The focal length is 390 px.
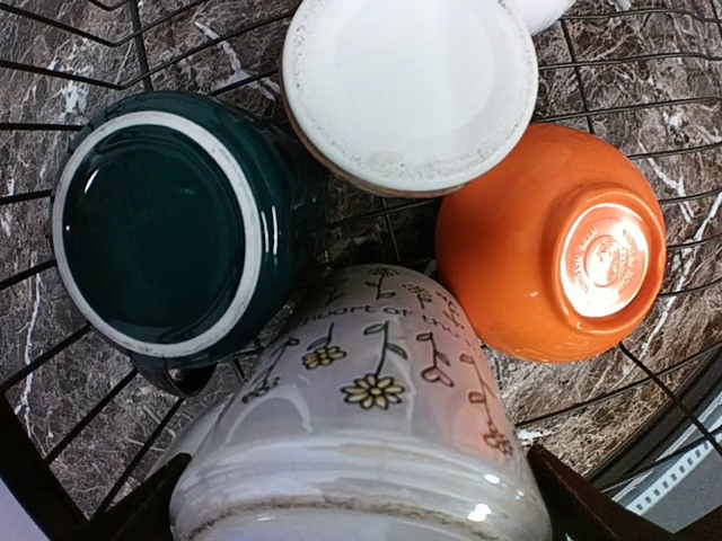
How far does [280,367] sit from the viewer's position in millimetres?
92

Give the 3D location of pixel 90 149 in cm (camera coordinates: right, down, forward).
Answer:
(-7.1, -3.4, 8.6)

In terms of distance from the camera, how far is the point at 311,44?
80mm

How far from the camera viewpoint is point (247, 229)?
0.09 meters

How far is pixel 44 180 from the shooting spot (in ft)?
0.66

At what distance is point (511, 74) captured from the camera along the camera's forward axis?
81 mm

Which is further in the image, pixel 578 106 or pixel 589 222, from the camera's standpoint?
pixel 578 106

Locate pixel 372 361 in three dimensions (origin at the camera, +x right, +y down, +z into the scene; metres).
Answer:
(0.005, 0.020, 0.086)

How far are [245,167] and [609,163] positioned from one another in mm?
130

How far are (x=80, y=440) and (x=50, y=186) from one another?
0.696ft

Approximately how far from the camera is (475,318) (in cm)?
15.2

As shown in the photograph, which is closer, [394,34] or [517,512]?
[517,512]

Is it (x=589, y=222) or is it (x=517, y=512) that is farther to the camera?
(x=589, y=222)

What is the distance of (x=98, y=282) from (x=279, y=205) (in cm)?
5.9

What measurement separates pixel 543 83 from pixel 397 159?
5.85 inches

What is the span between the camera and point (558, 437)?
0.23m

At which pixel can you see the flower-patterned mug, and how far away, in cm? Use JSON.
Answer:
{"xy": [372, 418], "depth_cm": 6.8}

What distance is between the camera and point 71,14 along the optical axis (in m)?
0.17
